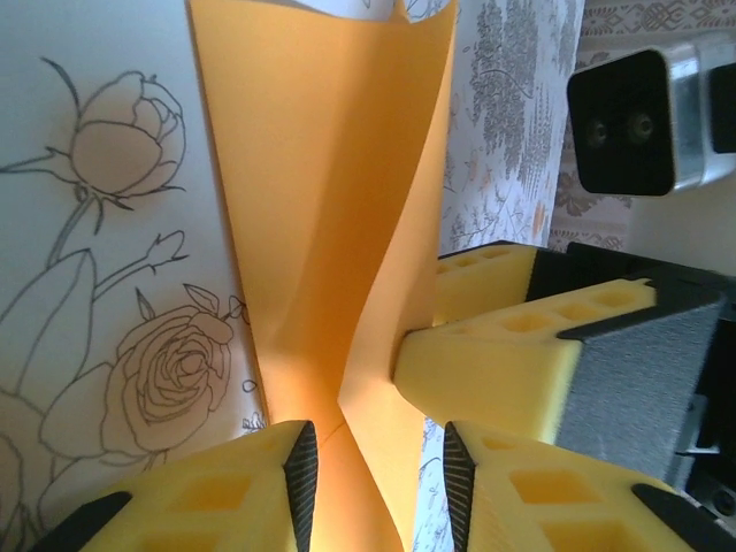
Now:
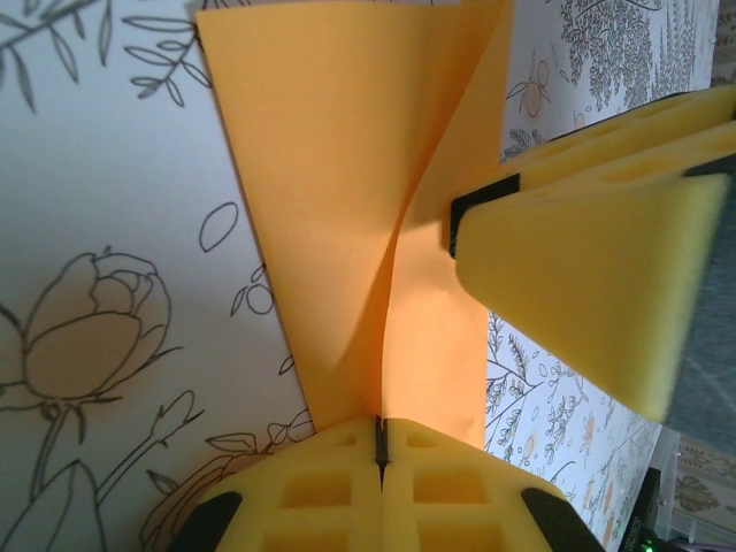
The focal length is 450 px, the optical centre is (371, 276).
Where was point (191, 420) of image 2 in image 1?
[177, 259]
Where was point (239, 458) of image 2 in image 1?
[204, 316]
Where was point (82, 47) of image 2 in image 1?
out of view
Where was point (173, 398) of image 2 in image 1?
[168, 231]
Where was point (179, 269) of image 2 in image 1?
[197, 122]
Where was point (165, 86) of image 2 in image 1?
out of view
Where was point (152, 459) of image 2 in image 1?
[142, 279]
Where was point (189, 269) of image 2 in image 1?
[203, 126]
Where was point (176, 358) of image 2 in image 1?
[179, 197]
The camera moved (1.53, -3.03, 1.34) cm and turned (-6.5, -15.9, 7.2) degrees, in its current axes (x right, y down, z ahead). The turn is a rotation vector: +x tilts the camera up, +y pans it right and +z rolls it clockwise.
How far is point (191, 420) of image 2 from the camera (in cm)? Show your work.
Same point in image 1: (177, 259)
Lens distortion: small
Corrected for the turn = (177, 259) rotated by (6.5, 15.9, -7.2) degrees = (308, 226)
Disparity in y = 226 − 420 = -194 px
Pixels from centre = 226 − 276 = -50 px
Depth = (focal length × move down − pixels from centre × move ahead) / disparity = (450 × (-3.03) − (-50) × 1.34) / (-194) = (-1363.5 − (-67)) / (-194) = -1296.5 / (-194) = 6.7 cm
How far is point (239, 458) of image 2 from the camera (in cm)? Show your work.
Same point in image 1: (204, 316)
Lens distortion: small
Corrected for the turn = (204, 316) rotated by (6.5, 15.9, -7.2) degrees = (339, 276)
Disparity in y = 276 − 458 = -182 px
Pixels from centre = 276 − 276 = 0 px
Depth = (focal length × move down − pixels from centre × move ahead) / disparity = (450 × (-3.03) − 0 × 1.34) / (-182) = (-1363.5 − 0) / (-182) = -1363.5 / (-182) = 7.5 cm
